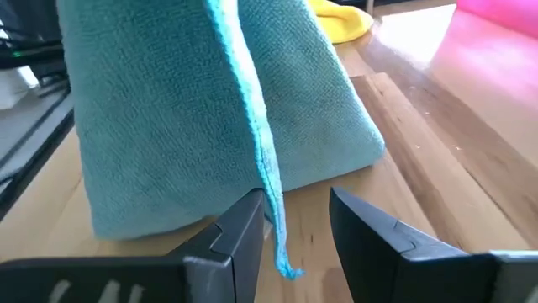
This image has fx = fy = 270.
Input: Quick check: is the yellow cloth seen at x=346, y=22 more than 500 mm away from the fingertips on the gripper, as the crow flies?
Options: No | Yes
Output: No
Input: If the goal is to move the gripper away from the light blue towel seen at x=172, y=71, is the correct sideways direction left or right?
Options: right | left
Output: right
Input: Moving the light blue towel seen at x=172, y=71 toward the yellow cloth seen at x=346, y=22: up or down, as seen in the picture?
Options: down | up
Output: up
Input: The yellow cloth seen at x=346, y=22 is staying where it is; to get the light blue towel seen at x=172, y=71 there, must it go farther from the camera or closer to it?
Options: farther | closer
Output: farther
